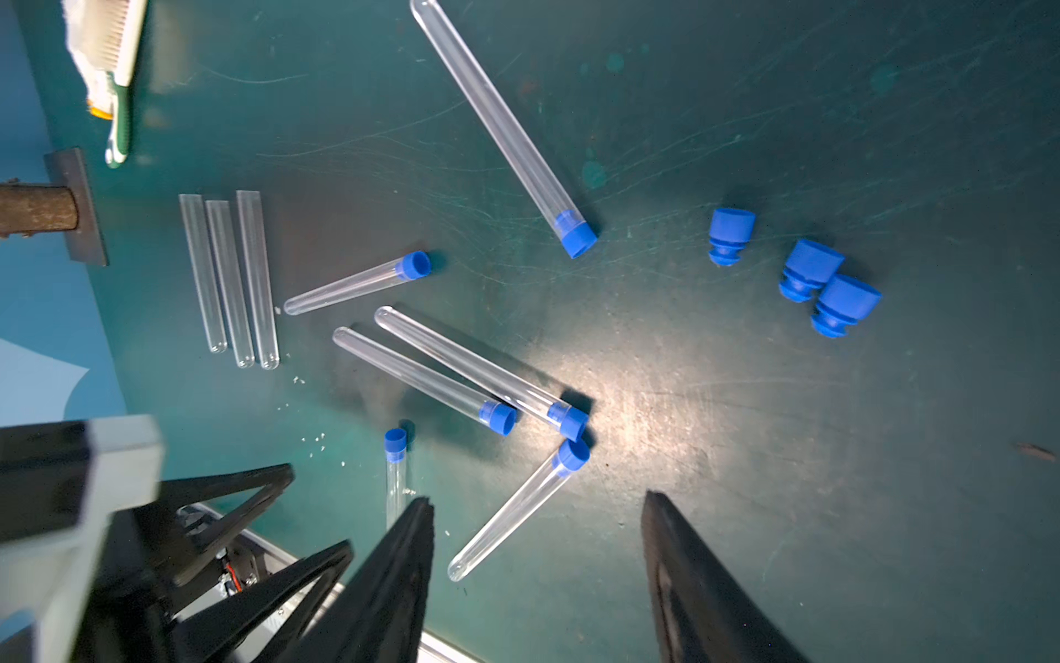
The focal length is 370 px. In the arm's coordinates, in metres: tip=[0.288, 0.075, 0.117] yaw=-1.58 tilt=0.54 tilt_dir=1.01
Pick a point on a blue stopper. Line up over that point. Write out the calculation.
Blue stopper: pixel (811, 266)
Going straight down, the gripper lands at: (630, 376)
Offset right in the picture ≈ 0.067 m
Offset up in the picture ≈ 0.057 m
Picture right, in the arm's axes = (cos(yaw), sin(yaw)) = (cos(-1.58), sin(-1.58)) = (-0.009, -1.000)
Picture up, in the arm's axes = (-sin(yaw), cos(yaw)) = (1.000, -0.009)
Move = offset right × picture right + offset up × picture up = 0.067 × (-0.009, -1.000) + 0.057 × (1.000, -0.009) = (0.056, -0.068) m
New position = tip + move = (0.288, 0.075) + (0.056, -0.068) = (0.344, 0.007) m
Distance to move = √(0.056² + (-0.068)²) = 0.088 m
Already lined up (within 0.02 m)? 0.088 ≥ 0.02, so no
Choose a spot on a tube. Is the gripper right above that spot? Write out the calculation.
Tube: pixel (531, 169)
Going straight down, the gripper lands at: (630, 376)
Offset right in the picture ≈ -0.055 m
Offset up in the picture ≈ 0.097 m
Picture right, in the arm's axes = (cos(yaw), sin(yaw)) = (cos(-1.58), sin(-1.58)) = (-0.009, -1.000)
Picture up, in the arm's axes = (-sin(yaw), cos(yaw)) = (1.000, -0.009)
Move = offset right × picture right + offset up × picture up = -0.055 × (-0.009, -1.000) + 0.097 × (1.000, -0.009) = (0.097, 0.054) m
New position = tip + move = (0.288, 0.075) + (0.097, 0.054) = (0.385, 0.129) m
Distance to move = √(0.097² + 0.054²) = 0.111 m
Lined up (within 0.02 m)? 0.111 ≥ 0.02, so no
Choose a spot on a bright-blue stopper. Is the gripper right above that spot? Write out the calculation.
Bright-blue stopper: pixel (734, 222)
Going straight down, the gripper lands at: (630, 376)
Offset right in the picture ≈ 0.040 m
Offset up in the picture ≈ 0.071 m
Picture right, in the arm's axes = (cos(yaw), sin(yaw)) = (cos(-1.58), sin(-1.58)) = (-0.009, -1.000)
Picture up, in the arm's axes = (-sin(yaw), cos(yaw)) = (1.000, -0.009)
Move = offset right × picture right + offset up × picture up = 0.040 × (-0.009, -1.000) + 0.071 × (1.000, -0.009) = (0.071, -0.041) m
New position = tip + move = (0.288, 0.075) + (0.071, -0.041) = (0.359, 0.034) m
Distance to move = √(0.071² + (-0.041)²) = 0.082 m
Lined up (within 0.02 m)? 0.082 ≥ 0.02, so no
